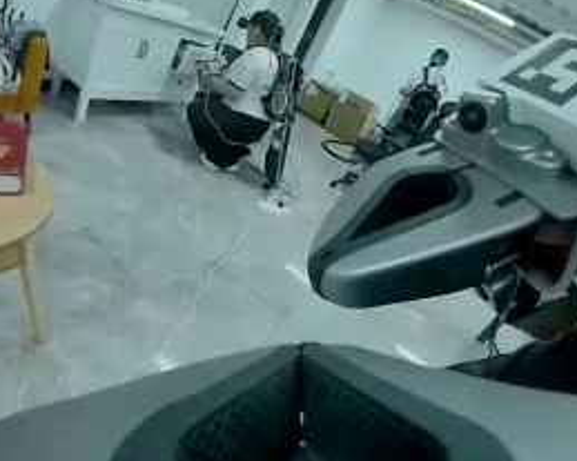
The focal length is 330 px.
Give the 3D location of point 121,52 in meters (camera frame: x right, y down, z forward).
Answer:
(-1.051, -1.082, 1.780)

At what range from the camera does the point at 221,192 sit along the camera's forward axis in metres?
1.97

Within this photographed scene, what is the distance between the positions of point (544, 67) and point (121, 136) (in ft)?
7.31

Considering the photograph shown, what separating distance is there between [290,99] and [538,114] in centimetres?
197.8

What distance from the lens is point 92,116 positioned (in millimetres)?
1972

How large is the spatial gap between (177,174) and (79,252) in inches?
34.09

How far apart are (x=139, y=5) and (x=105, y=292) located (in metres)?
1.65

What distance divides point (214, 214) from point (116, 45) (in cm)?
121.7

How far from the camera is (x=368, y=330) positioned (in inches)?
61.06

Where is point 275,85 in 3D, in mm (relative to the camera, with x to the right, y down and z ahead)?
(-84, -860, 1870)

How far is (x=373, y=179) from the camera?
6.99 inches

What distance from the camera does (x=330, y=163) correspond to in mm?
3381

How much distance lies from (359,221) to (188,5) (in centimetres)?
324.1

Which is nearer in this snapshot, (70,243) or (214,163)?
(70,243)

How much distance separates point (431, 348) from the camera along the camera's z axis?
162.9 cm

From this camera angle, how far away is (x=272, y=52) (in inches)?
72.41

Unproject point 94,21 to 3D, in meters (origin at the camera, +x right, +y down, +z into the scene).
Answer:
(-1.148, -1.190, 1.571)

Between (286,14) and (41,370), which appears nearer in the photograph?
(41,370)

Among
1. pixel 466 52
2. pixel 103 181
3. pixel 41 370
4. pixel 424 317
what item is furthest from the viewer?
pixel 466 52

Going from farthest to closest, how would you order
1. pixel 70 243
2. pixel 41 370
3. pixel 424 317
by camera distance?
pixel 424 317
pixel 70 243
pixel 41 370

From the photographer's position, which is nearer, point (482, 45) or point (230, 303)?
point (230, 303)

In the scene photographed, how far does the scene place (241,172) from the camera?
7.589ft

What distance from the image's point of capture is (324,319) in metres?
1.49
